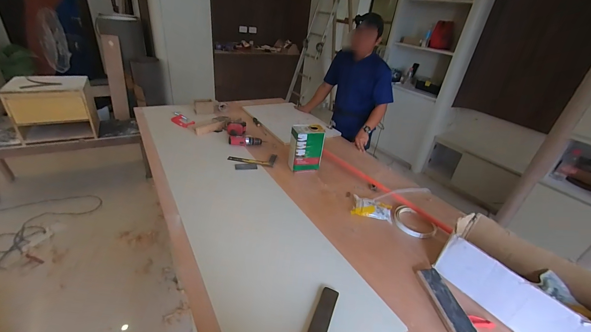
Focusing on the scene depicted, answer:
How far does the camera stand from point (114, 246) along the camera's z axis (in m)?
1.784

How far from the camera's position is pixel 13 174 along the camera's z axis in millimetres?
2063

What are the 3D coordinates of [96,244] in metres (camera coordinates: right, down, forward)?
(-1.323, 0.523, 1.780)

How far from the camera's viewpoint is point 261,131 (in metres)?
1.789

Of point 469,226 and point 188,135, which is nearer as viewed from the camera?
point 469,226

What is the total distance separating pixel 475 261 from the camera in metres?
0.825

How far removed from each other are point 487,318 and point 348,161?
974 mm

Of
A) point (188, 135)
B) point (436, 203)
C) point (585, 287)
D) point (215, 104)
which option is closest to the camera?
point (585, 287)

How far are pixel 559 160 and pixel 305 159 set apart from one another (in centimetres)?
174.0

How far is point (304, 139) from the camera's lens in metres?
1.323

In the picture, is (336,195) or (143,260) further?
(143,260)

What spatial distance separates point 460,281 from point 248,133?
53.41 inches

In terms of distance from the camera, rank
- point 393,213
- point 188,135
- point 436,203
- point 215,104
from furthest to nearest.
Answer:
1. point 215,104
2. point 188,135
3. point 436,203
4. point 393,213

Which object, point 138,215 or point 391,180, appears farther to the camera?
point 138,215

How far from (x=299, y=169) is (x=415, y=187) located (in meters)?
0.598

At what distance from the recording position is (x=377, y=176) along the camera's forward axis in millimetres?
1479

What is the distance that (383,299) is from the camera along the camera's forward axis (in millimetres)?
836

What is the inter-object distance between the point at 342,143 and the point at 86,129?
1937 millimetres

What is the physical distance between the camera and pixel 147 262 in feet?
5.686

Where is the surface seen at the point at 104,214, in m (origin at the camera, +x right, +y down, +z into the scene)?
(-1.429, 0.366, 2.000)

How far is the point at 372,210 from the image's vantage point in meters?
1.134

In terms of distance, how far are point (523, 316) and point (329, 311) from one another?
544 mm

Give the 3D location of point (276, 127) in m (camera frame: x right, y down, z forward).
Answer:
(-0.151, -0.298, 2.090)
